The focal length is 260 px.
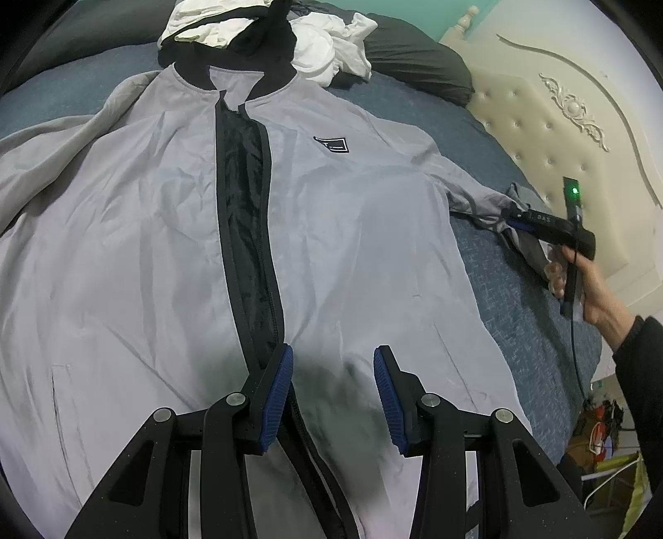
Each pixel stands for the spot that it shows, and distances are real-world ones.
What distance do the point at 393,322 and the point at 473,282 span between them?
175 mm

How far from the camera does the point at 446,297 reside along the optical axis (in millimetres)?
245

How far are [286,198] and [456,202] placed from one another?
25.7 cm

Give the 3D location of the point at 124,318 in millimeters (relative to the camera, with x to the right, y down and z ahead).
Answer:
(-130, 23, 121)

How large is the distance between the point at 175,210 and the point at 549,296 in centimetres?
61.2

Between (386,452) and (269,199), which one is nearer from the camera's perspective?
(386,452)

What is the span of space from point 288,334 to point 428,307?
0.136 m

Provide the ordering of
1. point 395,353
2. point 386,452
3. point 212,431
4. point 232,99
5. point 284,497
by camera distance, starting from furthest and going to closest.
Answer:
point 232,99
point 395,353
point 386,452
point 284,497
point 212,431

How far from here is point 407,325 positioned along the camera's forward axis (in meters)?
0.205

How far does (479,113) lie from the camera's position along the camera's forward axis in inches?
28.97

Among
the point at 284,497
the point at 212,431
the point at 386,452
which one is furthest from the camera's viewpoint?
the point at 386,452

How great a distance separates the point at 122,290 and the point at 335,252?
0.538 ft

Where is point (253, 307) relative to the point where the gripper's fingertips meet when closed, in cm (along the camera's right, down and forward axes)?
(-5.1, -1.8, 3.3)

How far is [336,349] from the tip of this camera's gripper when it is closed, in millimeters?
39

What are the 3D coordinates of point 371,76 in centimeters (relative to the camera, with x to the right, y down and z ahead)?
(12.4, -62.0, 57.4)

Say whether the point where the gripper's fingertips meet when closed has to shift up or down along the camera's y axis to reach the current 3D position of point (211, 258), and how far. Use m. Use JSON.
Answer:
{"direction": "up", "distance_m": 0.051}

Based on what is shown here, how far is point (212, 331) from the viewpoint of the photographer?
14.5 centimetres

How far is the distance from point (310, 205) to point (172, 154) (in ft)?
0.472

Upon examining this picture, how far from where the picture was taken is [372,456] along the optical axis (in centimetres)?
13.8

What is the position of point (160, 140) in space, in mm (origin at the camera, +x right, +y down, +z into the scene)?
(-164, -136, 176)

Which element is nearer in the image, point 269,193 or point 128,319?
point 128,319

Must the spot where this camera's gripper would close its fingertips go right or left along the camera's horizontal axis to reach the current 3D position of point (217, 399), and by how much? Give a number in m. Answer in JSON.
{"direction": "left", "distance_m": 0.066}

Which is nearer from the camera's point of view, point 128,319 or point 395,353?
point 128,319

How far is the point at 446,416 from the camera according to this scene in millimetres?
64

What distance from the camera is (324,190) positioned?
0.765ft

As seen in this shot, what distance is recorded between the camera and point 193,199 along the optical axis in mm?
175

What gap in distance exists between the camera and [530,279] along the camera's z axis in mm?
369
